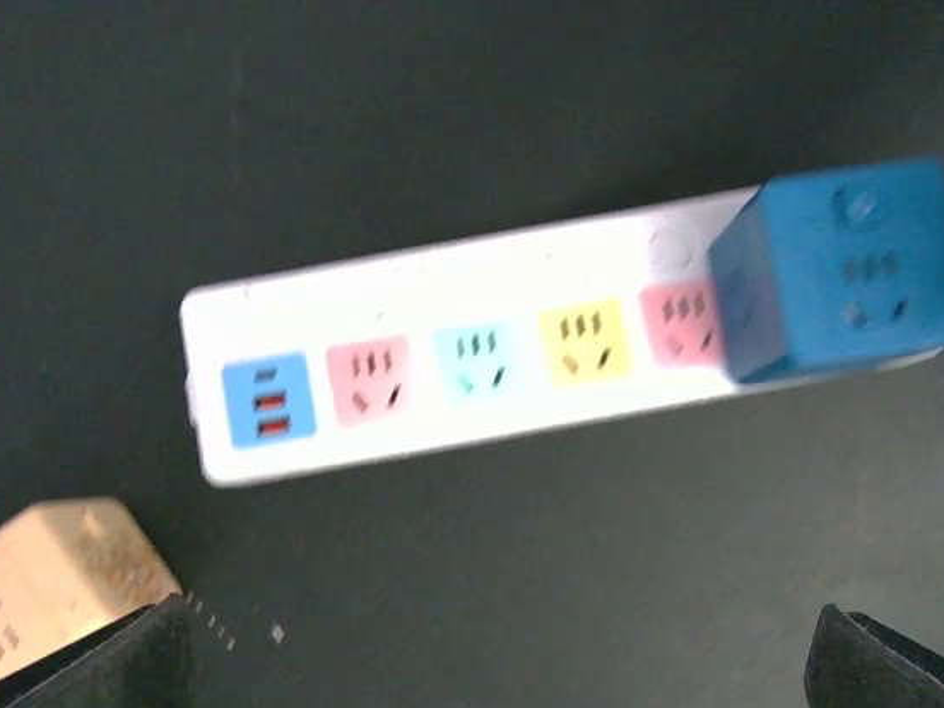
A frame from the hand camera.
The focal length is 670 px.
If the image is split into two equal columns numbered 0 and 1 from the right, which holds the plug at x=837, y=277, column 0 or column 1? Column 0.
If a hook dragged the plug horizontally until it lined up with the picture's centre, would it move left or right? Left.
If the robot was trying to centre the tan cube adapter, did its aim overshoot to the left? No.
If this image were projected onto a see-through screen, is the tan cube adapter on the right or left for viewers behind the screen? Right.
